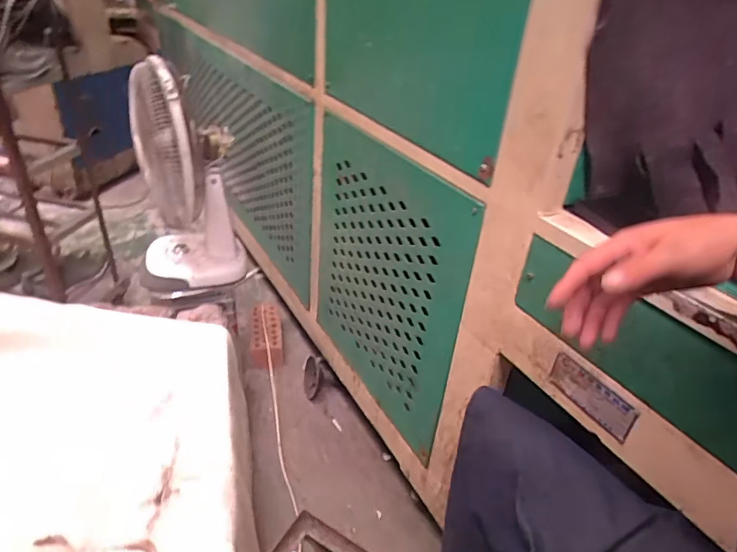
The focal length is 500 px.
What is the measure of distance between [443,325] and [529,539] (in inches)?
19.13

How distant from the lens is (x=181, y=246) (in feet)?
4.81

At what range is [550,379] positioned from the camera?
744mm

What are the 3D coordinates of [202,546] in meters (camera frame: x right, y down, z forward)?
(-0.274, 0.447, 0.827)

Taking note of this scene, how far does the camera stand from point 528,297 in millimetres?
744

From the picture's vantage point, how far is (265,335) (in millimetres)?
1686

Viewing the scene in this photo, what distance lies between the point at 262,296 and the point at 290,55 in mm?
954

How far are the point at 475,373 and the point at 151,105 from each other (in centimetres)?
89.8

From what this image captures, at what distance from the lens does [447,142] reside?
5.068 feet

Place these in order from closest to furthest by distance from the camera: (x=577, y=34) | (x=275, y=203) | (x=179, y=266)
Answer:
(x=577, y=34) → (x=179, y=266) → (x=275, y=203)

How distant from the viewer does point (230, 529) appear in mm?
861

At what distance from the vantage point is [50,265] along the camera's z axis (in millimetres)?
1522

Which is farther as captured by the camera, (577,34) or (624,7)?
(577,34)

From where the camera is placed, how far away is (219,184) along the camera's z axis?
4.460ft

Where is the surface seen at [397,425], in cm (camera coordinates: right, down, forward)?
(7.1, 36.3, 121.7)

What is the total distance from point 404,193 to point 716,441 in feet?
2.06

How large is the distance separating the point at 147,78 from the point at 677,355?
45.21 inches

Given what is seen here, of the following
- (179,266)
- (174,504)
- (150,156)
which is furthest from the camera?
(179,266)

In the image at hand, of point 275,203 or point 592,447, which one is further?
point 275,203

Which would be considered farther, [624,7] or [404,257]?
[404,257]

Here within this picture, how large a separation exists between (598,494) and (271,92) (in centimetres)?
128.8

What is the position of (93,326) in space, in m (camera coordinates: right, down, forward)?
(-0.719, 0.133, 1.312)

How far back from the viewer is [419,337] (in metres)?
1.04
